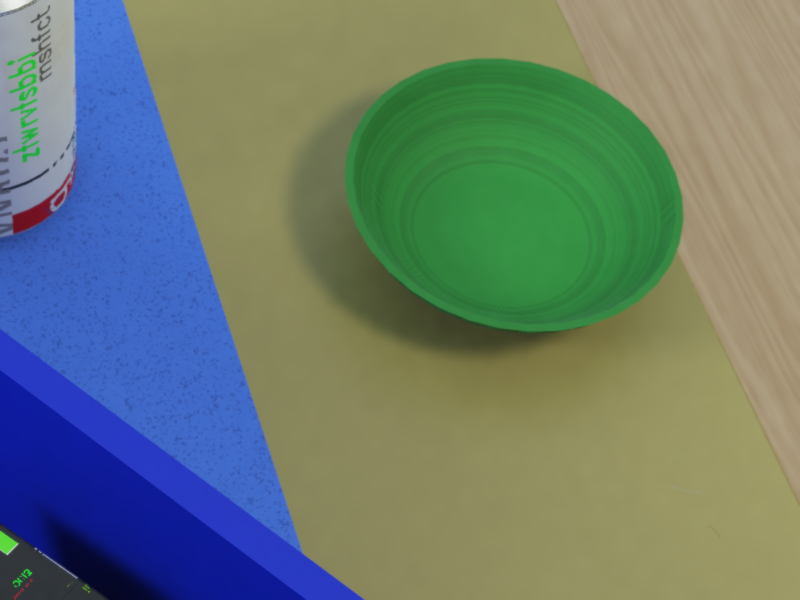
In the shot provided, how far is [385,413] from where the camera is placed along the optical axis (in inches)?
24.45

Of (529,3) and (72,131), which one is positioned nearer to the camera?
(72,131)

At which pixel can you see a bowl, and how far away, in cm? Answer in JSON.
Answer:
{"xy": [513, 195], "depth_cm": 67.8}

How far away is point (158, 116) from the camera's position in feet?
2.234

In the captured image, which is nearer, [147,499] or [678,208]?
[147,499]

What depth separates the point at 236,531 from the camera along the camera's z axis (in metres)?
0.454

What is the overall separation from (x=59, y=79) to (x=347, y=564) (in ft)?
0.608

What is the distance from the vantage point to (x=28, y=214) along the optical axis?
63.1cm

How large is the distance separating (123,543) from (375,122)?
218 millimetres

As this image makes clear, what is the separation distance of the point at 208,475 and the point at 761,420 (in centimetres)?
86.0

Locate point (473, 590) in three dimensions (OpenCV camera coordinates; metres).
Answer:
(0.024, 0.095, 0.588)

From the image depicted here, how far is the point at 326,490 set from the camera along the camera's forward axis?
0.601 m

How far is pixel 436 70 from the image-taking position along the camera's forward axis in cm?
67.1

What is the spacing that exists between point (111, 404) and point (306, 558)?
0.174 metres

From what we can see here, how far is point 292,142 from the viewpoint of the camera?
683 mm

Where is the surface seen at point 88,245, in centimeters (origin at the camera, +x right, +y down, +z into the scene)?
(-11.2, -2.0, 64.3)

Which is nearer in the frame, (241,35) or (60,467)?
(60,467)

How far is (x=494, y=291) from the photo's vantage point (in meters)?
0.652
